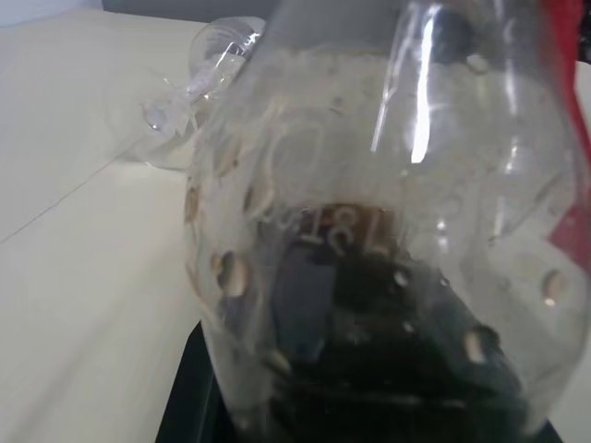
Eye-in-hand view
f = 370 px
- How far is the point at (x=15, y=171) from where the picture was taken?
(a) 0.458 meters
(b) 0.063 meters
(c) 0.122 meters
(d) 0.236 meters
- d
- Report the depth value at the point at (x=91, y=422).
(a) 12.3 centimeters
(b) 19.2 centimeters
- a
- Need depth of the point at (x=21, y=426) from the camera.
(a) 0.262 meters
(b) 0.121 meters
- b
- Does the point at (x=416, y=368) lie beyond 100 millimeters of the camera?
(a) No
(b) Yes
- a
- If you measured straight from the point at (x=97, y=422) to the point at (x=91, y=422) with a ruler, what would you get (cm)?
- 0.2 centimeters
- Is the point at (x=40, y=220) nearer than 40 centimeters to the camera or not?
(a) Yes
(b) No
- a
